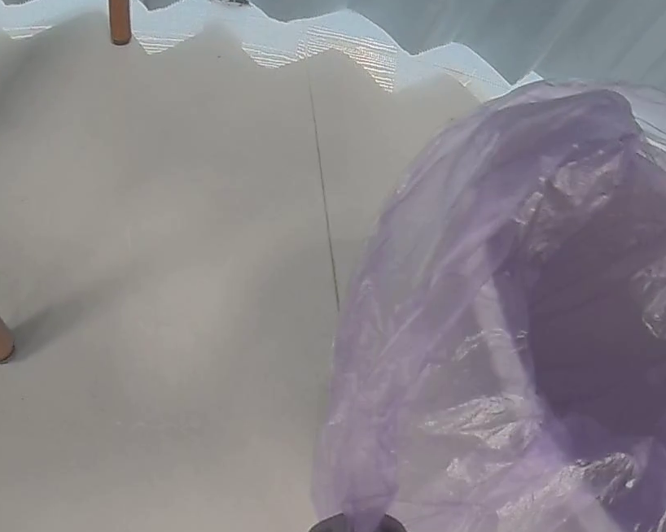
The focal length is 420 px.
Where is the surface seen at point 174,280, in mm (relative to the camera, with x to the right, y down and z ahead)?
(-140, 11, 362)

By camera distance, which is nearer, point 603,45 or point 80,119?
point 80,119

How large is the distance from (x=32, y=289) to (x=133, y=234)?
10.3cm

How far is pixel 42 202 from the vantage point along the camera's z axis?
1.206 feet

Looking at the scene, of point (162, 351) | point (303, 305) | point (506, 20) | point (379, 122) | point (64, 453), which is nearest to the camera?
point (64, 453)

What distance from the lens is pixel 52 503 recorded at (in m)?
0.239

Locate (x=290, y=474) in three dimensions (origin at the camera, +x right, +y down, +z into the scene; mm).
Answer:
(-34, 159, 299)

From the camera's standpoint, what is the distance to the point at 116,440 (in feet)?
0.912

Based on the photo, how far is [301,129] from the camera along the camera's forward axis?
1.698 ft

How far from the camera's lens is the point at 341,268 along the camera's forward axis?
1.374 feet

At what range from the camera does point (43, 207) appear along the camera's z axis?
365 millimetres

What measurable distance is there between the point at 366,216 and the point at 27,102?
0.431m

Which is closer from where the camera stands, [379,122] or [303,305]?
[303,305]

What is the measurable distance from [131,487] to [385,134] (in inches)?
19.57

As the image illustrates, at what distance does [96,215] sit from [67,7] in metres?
0.437

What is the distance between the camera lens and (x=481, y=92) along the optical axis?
28.47 inches

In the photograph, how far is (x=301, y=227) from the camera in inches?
17.00

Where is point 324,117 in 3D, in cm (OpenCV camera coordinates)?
(-1.2, -19.6, 54.5)

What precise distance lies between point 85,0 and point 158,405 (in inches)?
25.31

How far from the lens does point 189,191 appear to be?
420 mm

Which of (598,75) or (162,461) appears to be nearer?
(162,461)

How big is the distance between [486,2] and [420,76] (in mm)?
179

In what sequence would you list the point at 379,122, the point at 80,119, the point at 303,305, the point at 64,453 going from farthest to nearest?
the point at 379,122 → the point at 80,119 → the point at 303,305 → the point at 64,453
